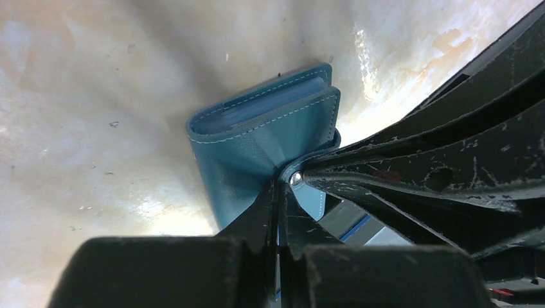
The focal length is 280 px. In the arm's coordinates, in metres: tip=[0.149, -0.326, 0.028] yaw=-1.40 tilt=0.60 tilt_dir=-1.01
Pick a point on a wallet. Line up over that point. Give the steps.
Wallet: at (265, 129)
Where the gripper would land: (260, 171)
Offset right in the picture ≈ -0.007 m
Offset up in the picture ≈ 0.042 m
Picture right, in the arm's axes = (cos(yaw), sin(yaw)) = (cos(-1.40), sin(-1.40)) = (0.170, -0.985)
Picture up, in the arm's axes = (-sin(yaw), cos(yaw)) = (0.985, 0.170)
Move = offset right * picture right + offset up * picture up = -0.007 * (0.170, -0.985) + 0.042 * (0.985, 0.170) = (0.040, 0.014) m
New position = tip + move = (0.149, -0.326) + (0.040, 0.014) = (0.189, -0.312) m
Length of the move = sqrt(0.040^2 + 0.014^2) = 0.042 m
Lined up before the move (within 0.02 m)? 0.042 >= 0.02, so no
